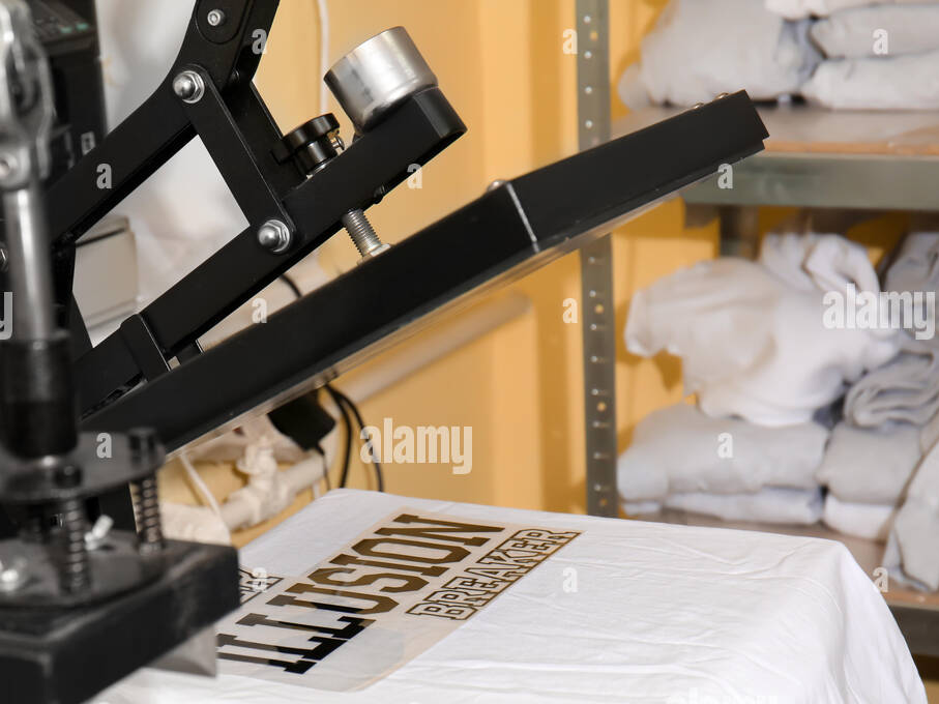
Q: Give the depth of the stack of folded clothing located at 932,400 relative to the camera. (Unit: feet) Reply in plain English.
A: 6.7 feet from the camera.
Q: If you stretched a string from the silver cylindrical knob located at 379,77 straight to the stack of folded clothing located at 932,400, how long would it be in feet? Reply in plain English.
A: It comes to 2.9 feet.
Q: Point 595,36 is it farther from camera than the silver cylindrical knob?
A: Yes.
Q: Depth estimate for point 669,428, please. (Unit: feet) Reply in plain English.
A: Roughly 7.1 feet from the viewpoint.
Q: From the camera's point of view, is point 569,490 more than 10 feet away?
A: No.
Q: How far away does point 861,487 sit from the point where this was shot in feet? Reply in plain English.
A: Roughly 6.7 feet.
